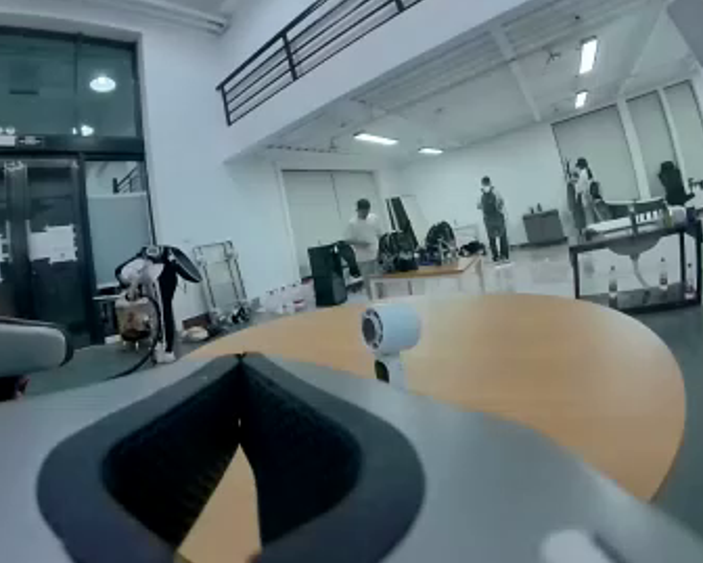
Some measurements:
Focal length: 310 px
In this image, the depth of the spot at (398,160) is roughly 624cm.
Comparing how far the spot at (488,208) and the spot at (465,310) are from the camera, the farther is the spot at (488,208).
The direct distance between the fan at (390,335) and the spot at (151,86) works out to 413cm.
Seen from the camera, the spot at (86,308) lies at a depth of 267cm.
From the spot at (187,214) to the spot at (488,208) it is 471cm.
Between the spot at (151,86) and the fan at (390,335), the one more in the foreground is the fan at (390,335).
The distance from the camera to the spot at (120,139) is 275cm.
